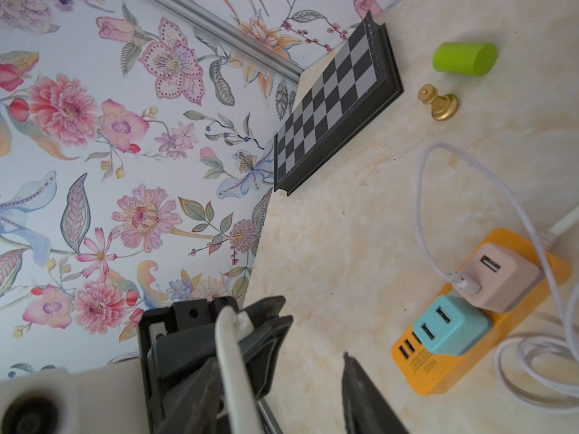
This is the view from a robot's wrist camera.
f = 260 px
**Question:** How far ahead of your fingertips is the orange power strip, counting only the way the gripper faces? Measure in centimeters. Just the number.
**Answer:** 9.8

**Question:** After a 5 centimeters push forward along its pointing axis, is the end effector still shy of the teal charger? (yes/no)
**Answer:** Yes

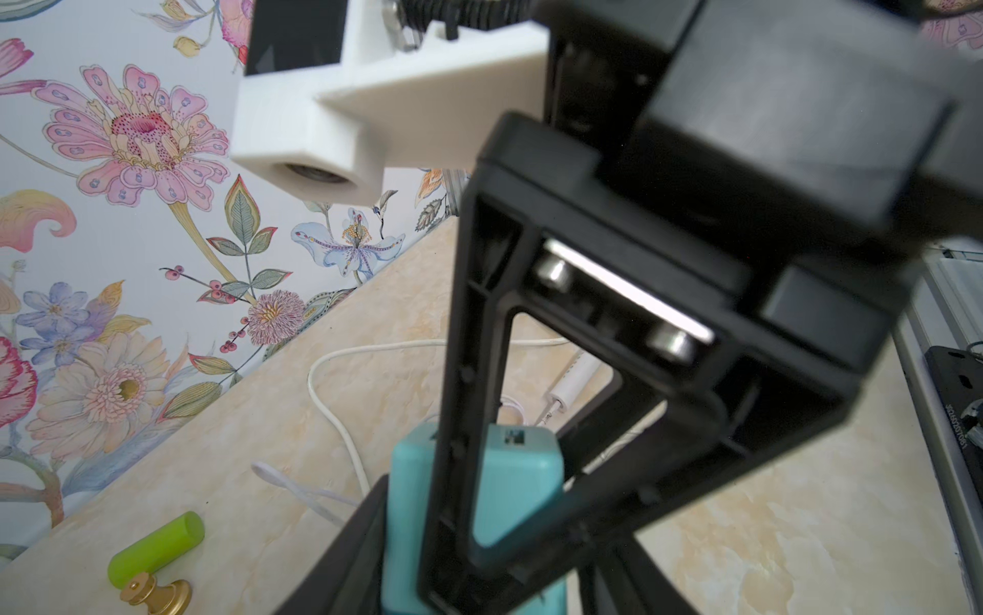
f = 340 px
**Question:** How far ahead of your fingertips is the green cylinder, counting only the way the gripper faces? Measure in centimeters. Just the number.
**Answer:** 11.8

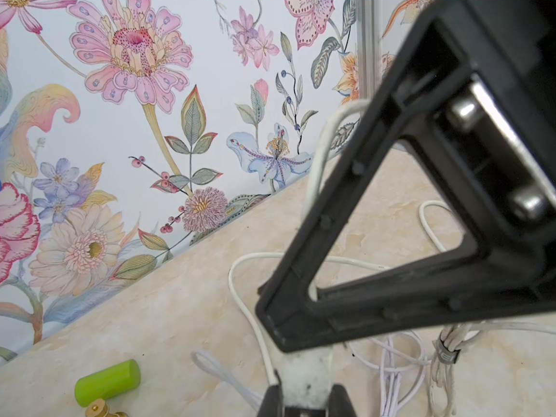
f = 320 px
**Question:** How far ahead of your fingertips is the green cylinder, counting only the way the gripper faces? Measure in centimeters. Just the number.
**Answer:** 17.8

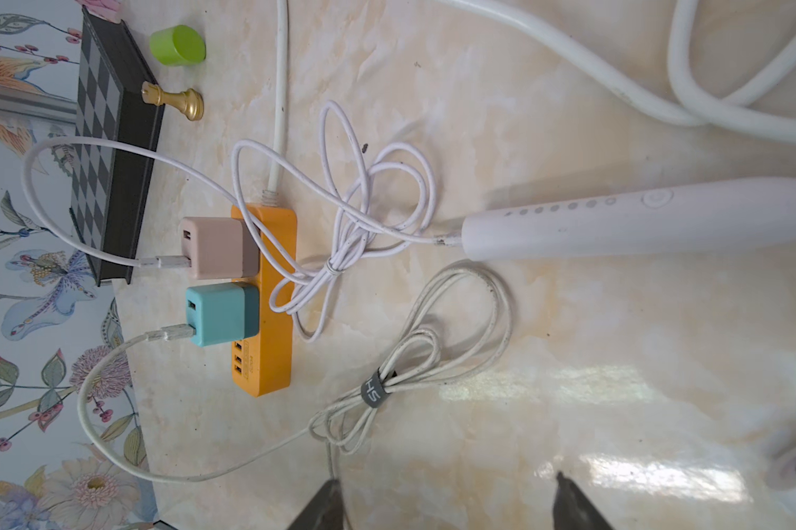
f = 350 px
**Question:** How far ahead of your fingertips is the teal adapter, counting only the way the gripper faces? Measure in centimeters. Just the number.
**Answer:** 17.5

